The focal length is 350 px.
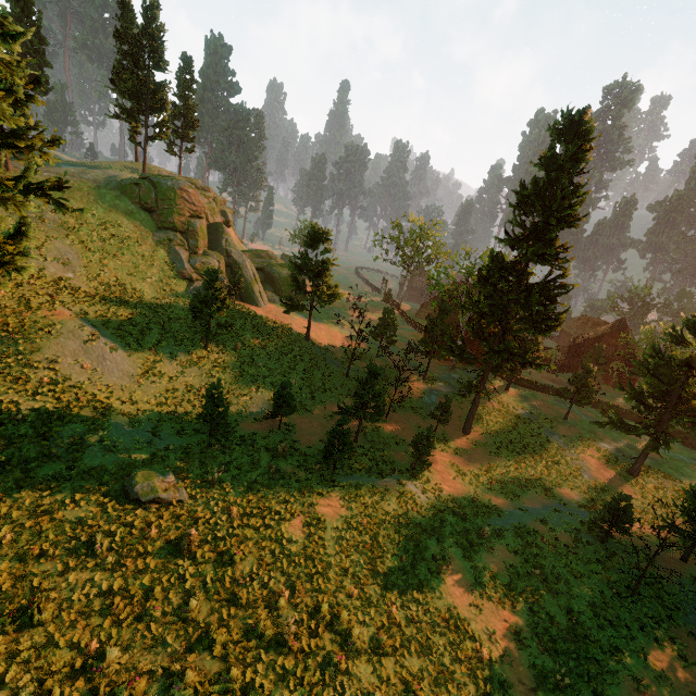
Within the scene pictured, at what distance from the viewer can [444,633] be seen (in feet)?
43.3

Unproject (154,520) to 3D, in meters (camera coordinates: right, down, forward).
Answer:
(-7.12, 6.36, 12.84)

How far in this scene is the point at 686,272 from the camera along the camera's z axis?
79750 millimetres

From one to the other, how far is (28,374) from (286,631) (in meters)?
16.7

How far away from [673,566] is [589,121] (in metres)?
26.2

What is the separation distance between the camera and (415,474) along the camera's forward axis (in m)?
24.1

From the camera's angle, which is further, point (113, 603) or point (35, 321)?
point (35, 321)

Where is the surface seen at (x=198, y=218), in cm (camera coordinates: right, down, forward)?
(-1567, -1362, 3647)

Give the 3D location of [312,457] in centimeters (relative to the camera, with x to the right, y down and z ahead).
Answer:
(-218, 675, 2150)

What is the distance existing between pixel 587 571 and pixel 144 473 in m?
22.3

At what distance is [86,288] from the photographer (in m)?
26.5

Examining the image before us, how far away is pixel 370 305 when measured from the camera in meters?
62.7

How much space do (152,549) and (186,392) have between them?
468 inches

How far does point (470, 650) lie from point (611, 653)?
21.5 feet

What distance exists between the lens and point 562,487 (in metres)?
26.6

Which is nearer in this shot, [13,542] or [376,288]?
[13,542]

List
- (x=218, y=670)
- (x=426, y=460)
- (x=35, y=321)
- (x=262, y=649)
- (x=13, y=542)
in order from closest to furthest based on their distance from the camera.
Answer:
(x=218, y=670) < (x=262, y=649) < (x=13, y=542) < (x=35, y=321) < (x=426, y=460)

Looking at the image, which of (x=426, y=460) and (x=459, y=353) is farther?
(x=459, y=353)

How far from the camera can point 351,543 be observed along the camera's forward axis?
15445 millimetres

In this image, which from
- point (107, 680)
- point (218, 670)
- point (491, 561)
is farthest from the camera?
point (491, 561)

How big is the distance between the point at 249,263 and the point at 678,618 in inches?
1730

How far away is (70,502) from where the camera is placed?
12.4m

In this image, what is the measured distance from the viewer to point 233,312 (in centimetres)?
3381
